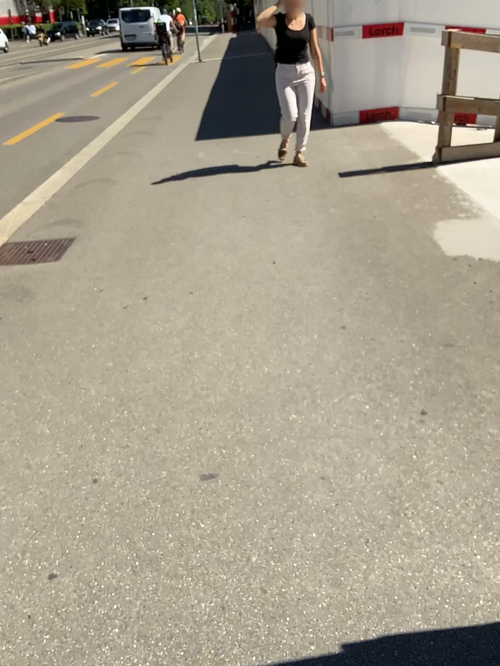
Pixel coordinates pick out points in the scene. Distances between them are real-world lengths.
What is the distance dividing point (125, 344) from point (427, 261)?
1.81 meters

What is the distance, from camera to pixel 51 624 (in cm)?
173

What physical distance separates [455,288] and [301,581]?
207 cm

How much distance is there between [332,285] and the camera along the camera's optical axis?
3.60m

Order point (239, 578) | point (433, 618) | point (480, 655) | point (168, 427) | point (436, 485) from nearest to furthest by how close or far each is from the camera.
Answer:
1. point (480, 655)
2. point (433, 618)
3. point (239, 578)
4. point (436, 485)
5. point (168, 427)

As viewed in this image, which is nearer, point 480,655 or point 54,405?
point 480,655

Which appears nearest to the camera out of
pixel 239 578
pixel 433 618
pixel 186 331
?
pixel 433 618

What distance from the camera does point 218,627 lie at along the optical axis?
167 cm

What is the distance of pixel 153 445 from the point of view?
2392 mm

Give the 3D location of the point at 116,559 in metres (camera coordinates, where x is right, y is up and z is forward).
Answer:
(-0.38, -0.65, 1.91)

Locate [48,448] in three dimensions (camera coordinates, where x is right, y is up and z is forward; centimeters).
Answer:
(-74, -42, 244)

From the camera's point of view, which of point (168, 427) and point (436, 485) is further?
point (168, 427)

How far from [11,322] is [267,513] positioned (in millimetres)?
2090

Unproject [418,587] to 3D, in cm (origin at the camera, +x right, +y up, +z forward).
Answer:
(44, -67, 173)

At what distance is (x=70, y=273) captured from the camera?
4122 mm

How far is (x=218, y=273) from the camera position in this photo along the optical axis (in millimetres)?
3900

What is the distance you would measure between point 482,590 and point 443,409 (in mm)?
843

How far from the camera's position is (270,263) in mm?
3962

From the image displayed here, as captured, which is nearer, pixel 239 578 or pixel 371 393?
pixel 239 578

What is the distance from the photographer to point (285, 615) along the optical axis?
1.69m

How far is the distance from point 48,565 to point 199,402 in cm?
90

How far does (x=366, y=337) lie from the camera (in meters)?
3.00

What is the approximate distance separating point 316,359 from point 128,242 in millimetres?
2168
